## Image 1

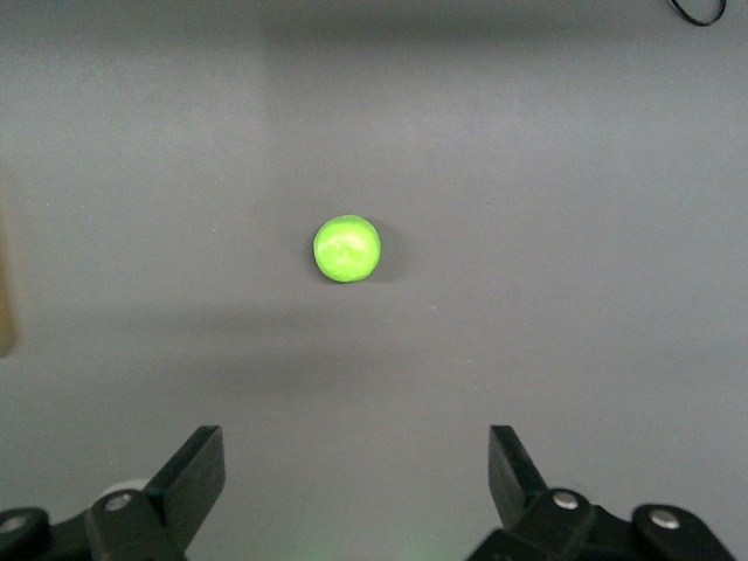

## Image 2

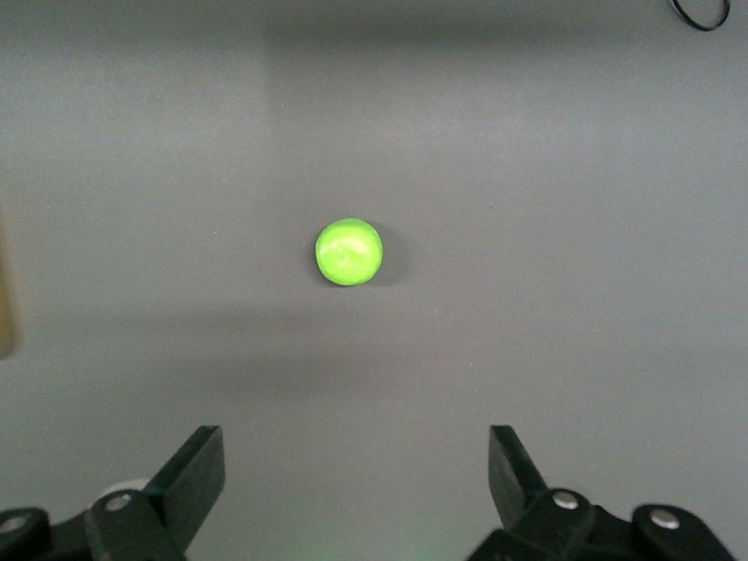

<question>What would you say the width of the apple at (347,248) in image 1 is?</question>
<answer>0.078 m wide.</answer>
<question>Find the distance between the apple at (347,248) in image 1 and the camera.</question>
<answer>0.496 m.</answer>
